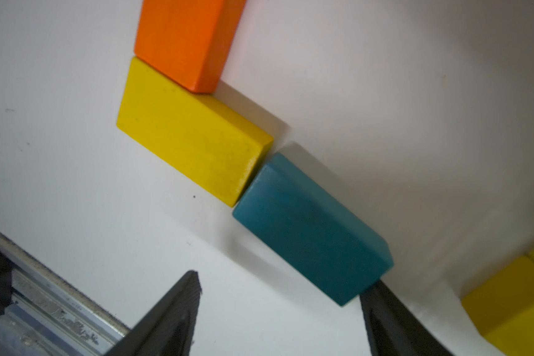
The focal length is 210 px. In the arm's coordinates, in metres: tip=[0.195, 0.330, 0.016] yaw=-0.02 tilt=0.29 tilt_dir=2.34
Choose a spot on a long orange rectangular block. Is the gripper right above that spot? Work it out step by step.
Long orange rectangular block: at (186, 32)
Going straight down, the gripper lands at: (279, 271)
Error right in the picture ≈ -0.031 m
Error up in the picture ≈ 0.096 m
Picture right, in the arm's axes = (cos(yaw), sin(yaw)) = (cos(-0.02), sin(-0.02)) = (1.000, -0.020)
Picture up, in the arm's axes = (-sin(yaw), cos(yaw)) = (0.020, 1.000)
Move = error right × picture right + error up × picture up = -0.031 × (1.000, -0.020) + 0.096 × (0.020, 1.000) = (-0.029, 0.097) m
New position = tip + move = (0.195, 0.330) + (-0.029, 0.097) = (0.166, 0.427) m
Distance to move = √((-0.029)² + 0.097²) = 0.101 m
Lined up (within 0.02 m)? 0.101 ≥ 0.02, so no
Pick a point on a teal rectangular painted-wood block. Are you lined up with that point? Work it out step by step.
Teal rectangular painted-wood block: at (312, 229)
Going straight down, the gripper lands at: (279, 271)
Error right in the picture ≈ 0.015 m
Error up in the picture ≈ 0.033 m
Picture right, in the arm's axes = (cos(yaw), sin(yaw)) = (cos(-0.02), sin(-0.02)) = (1.000, -0.020)
Picture up, in the arm's axes = (-sin(yaw), cos(yaw)) = (0.020, 1.000)
Move = error right × picture right + error up × picture up = 0.015 × (1.000, -0.020) + 0.033 × (0.020, 1.000) = (0.016, 0.033) m
New position = tip + move = (0.195, 0.330) + (0.016, 0.033) = (0.211, 0.363) m
Distance to move = √(0.016² + 0.033²) = 0.037 m
Lined up (within 0.02 m)? 0.037 ≥ 0.02, so no
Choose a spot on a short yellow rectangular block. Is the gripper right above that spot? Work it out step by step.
Short yellow rectangular block: at (192, 135)
Going straight down, the gripper lands at: (279, 271)
Error right in the picture ≈ -0.032 m
Error up in the picture ≈ 0.063 m
Picture right, in the arm's axes = (cos(yaw), sin(yaw)) = (cos(-0.02), sin(-0.02)) = (1.000, -0.020)
Picture up, in the arm's axes = (-sin(yaw), cos(yaw)) = (0.020, 1.000)
Move = error right × picture right + error up × picture up = -0.032 × (1.000, -0.020) + 0.063 × (0.020, 1.000) = (-0.031, 0.064) m
New position = tip + move = (0.195, 0.330) + (-0.031, 0.064) = (0.164, 0.394) m
Distance to move = √((-0.031)² + 0.064²) = 0.071 m
Lined up (within 0.02 m)? 0.071 ≥ 0.02, so no
